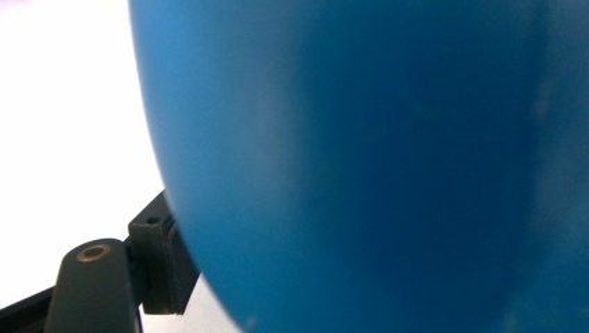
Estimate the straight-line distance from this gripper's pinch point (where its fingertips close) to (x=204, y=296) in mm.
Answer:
97

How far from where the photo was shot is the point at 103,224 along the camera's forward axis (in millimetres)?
181

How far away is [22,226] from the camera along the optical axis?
0.599ft

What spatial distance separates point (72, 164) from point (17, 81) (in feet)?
0.347

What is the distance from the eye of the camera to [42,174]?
199 mm

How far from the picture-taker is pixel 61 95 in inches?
9.12

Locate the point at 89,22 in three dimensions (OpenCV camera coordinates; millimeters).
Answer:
(-185, -131, 271)

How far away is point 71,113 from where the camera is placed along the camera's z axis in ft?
0.732

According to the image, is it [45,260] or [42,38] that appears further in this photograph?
[42,38]

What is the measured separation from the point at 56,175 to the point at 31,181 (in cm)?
1.6

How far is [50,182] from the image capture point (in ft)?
0.644

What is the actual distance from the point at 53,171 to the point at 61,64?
0.343 ft

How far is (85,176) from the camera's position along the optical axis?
0.197 meters

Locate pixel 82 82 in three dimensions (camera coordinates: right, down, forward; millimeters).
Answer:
(-167, -67, 237)

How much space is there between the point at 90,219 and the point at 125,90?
10.3 centimetres

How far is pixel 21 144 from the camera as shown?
8.32 inches

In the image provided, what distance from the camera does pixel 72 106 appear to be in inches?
8.91

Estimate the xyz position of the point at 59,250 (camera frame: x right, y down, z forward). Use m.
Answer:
(-0.137, 0.049, 0.175)

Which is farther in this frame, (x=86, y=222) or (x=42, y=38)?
(x=42, y=38)

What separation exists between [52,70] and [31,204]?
121 mm

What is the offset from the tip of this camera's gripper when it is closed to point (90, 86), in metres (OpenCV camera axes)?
(-0.168, -0.071, 0.122)

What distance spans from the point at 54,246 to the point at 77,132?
8.3cm

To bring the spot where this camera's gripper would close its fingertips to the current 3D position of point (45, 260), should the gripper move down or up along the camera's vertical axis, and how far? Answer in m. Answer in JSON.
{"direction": "down", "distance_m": 0.046}
